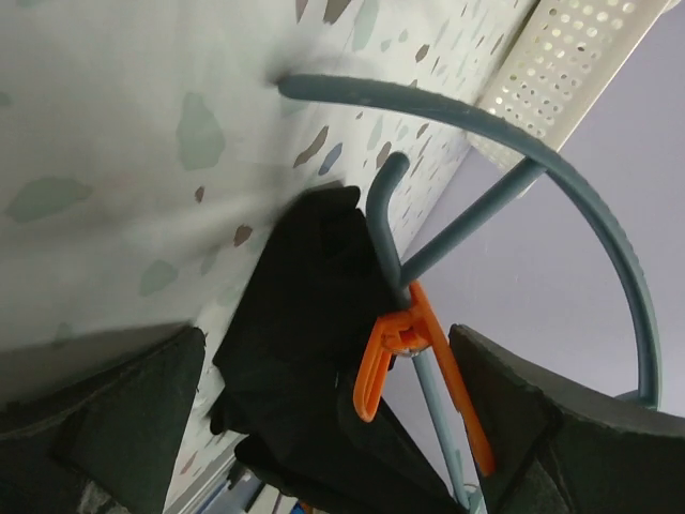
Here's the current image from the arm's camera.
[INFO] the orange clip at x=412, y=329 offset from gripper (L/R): 30 millimetres right
